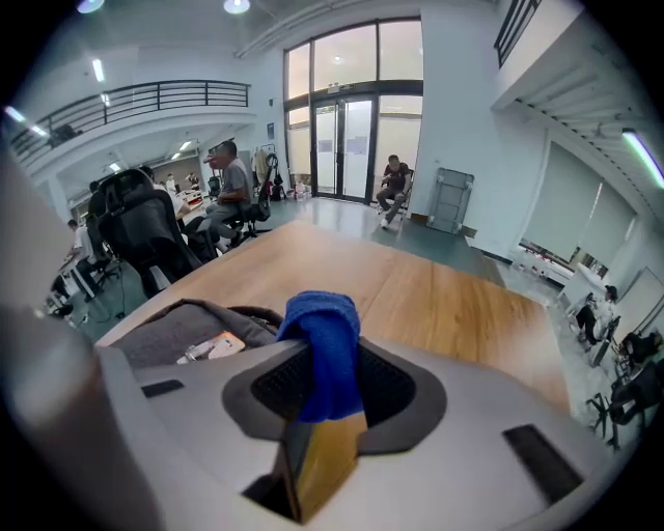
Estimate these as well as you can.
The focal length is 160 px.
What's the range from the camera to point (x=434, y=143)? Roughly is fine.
around 211 centimeters

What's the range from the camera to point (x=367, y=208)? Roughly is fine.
around 342 centimeters

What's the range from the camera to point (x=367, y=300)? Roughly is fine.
around 33 centimeters

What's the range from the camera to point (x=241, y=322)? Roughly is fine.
around 21 centimeters

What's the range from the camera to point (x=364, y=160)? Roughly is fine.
around 317 centimeters

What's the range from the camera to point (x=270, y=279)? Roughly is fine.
around 37 centimeters

